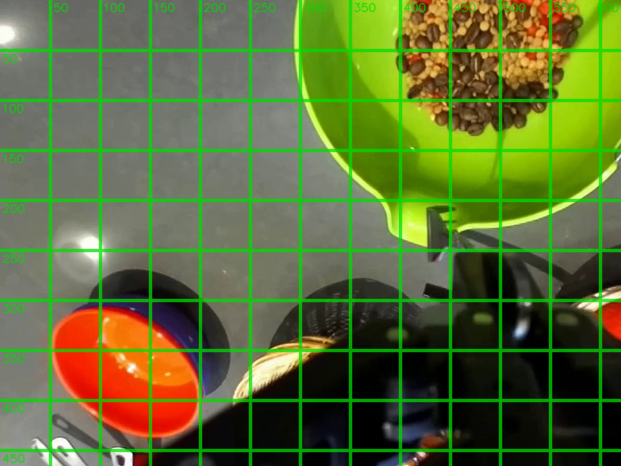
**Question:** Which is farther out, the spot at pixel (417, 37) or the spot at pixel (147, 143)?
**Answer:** the spot at pixel (147, 143)

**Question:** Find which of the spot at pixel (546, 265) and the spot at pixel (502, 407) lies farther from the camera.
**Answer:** the spot at pixel (546, 265)

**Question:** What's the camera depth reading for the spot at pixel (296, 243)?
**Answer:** roughly 495 mm

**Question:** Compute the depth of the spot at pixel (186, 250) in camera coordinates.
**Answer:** roughly 535 mm

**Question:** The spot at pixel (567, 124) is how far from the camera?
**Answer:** roughly 354 mm

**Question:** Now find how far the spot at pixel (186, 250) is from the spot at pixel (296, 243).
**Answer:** roughly 102 mm

